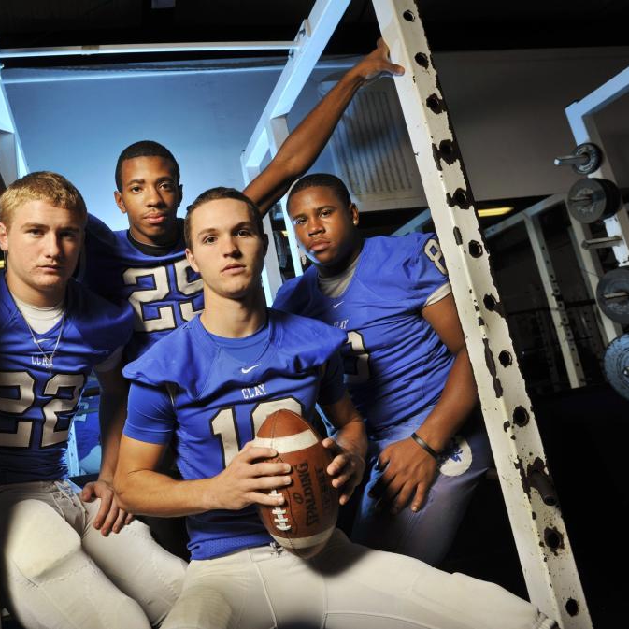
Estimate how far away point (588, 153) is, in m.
3.254
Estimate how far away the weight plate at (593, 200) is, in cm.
314.8
